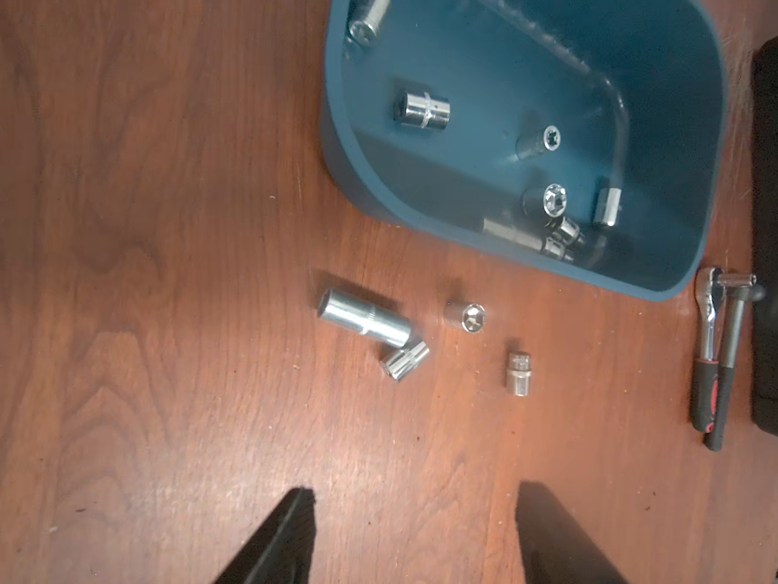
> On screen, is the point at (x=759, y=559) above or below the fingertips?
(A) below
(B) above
(A)
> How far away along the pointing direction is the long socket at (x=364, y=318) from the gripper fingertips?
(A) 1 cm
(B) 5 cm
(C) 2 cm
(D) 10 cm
(D)
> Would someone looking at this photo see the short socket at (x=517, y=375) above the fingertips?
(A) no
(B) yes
(B)
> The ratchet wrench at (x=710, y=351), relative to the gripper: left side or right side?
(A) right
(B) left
(A)
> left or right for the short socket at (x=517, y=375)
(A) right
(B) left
(A)
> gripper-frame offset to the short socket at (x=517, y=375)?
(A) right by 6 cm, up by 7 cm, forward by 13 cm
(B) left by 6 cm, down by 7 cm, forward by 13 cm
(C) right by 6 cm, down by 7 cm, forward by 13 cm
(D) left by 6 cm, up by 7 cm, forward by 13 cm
(C)
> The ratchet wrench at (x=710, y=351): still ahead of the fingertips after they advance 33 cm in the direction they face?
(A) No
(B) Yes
(A)
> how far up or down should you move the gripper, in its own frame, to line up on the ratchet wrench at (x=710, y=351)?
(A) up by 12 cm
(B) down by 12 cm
(B)
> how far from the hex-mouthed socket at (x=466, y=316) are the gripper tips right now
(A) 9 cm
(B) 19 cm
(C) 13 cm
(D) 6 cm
(C)
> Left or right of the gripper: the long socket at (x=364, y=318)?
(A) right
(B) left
(B)
